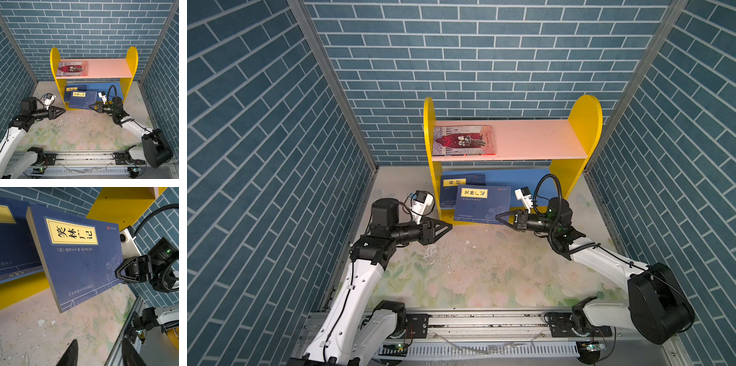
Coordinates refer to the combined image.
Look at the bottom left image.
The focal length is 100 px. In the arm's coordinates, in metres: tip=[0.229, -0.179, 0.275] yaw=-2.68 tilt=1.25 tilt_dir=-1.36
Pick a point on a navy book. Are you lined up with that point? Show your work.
Navy book: pixel (78, 261)
Spot straight below the gripper: (34, 364)
Gap right in the image ≈ -0.029 m (measured in the arm's xy plane; from this camera angle, the point appears right of the landing spot)
Gap up in the image ≈ 0.108 m
Image right, in the arm's axes = (cos(yaw), sin(yaw)) = (cos(-2.68), sin(-2.68)) = (-0.895, -0.445)
Image up, in the arm's axes = (-sin(yaw), cos(yaw)) = (0.445, -0.895)
Move = gap right · image right + gap up · image up = -0.029 · (-0.895, -0.445) + 0.108 · (0.445, -0.895) = (0.074, -0.084) m
New position = tip + move = (0.229, -0.179) + (0.074, -0.084) = (0.303, -0.263) m
Length of the move = √(0.074² + (-0.084)²) = 0.112 m
Lined up (within 0.02 m)? 0.112 ≥ 0.02, so no
